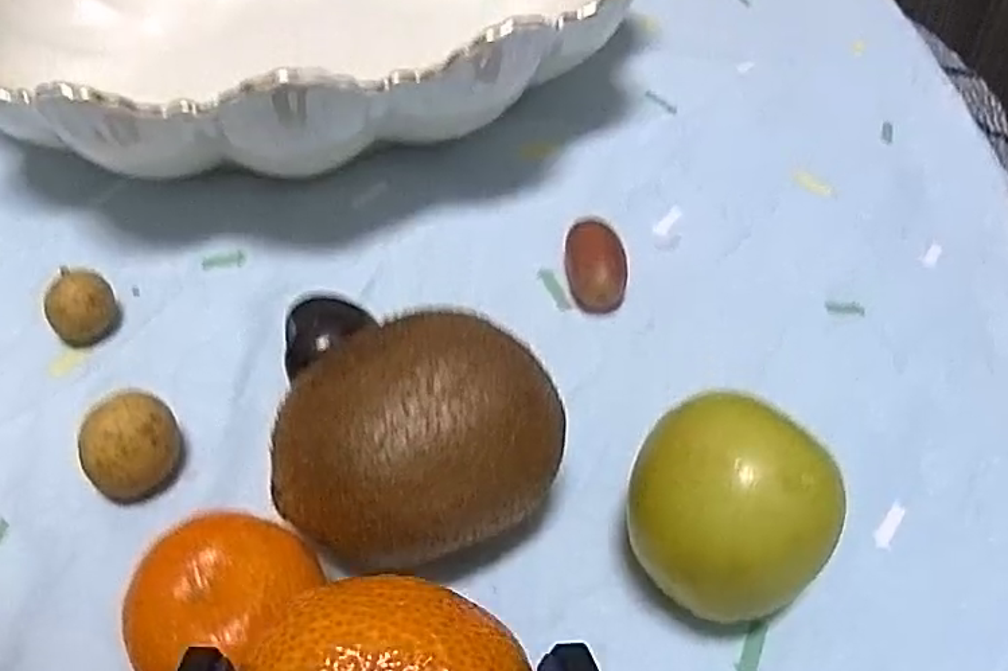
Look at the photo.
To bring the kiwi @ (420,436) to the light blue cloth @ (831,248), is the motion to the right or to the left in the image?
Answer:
right
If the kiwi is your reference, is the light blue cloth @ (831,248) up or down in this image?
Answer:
up
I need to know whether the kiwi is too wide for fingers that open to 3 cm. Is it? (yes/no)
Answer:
yes
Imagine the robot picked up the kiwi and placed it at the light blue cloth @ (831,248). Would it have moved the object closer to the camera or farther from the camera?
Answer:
farther
